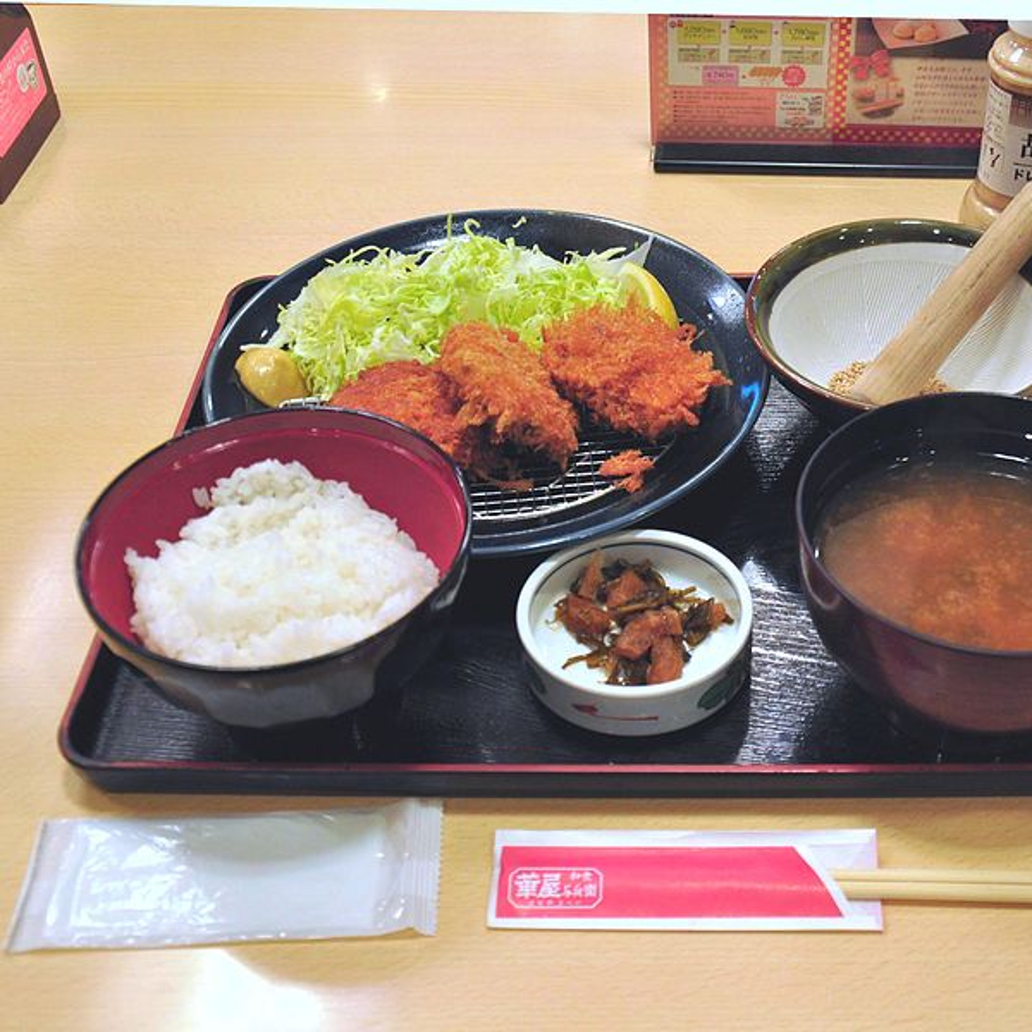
how wide the paper chopstick wrapper is (cm)? Just the number. -> 3
What does the paper chopstick wrapper measure lengthwise (cm)? Just the number. -> 12
Edge to edge, how wide is the bowl of white rice at column 279, row 563 (cm)? Just the number. -> 12
